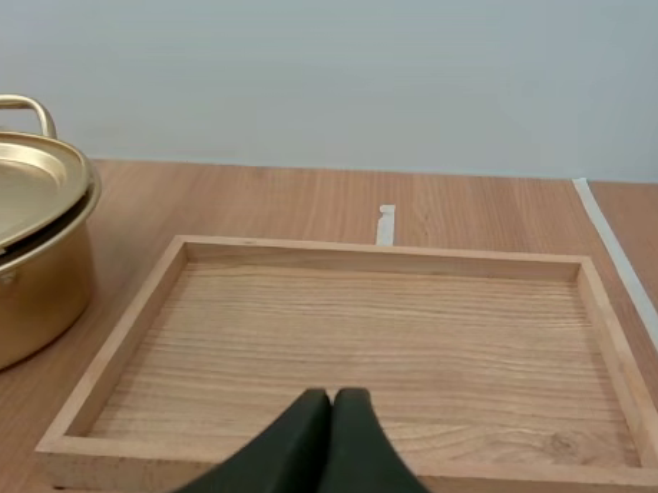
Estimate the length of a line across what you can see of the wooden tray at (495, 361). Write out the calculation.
True span: about 25.8 cm
Edge pixels: (94, 360), (646, 390)
Span in pixels = sqrt((646 - 94)^2 + (390 - 360)^2) = 553 px
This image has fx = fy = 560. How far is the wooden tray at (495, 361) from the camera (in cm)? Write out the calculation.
Distance = focal length * true span / span in pixels = 560 * 25.8 / 553 = 26.1 cm
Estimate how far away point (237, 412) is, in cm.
25.6
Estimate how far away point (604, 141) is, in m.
0.455
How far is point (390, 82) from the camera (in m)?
0.432
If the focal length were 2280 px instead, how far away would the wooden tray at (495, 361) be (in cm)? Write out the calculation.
Distance = focal length * true span / span in pixels = 2280 * 25.8 / 553 = 106.4 cm
